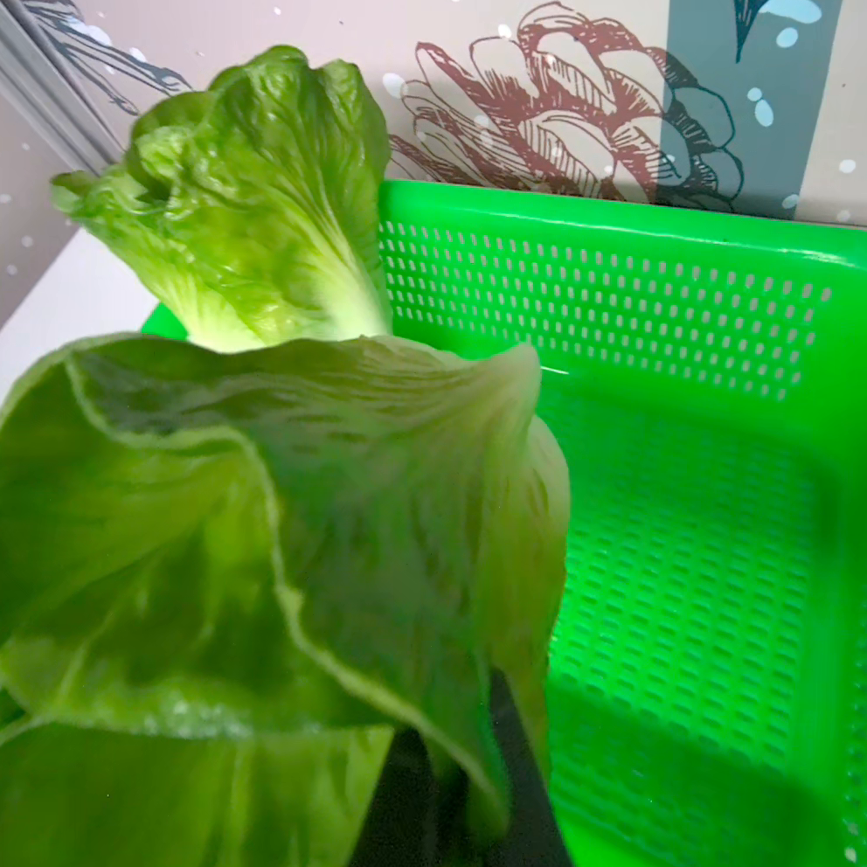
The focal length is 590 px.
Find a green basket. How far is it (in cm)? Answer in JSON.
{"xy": [825, 683], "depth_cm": 24.0}
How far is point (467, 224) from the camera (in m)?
0.300
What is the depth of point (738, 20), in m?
0.325
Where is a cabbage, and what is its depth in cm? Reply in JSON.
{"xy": [236, 205], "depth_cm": 23.8}
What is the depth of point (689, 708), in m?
0.249
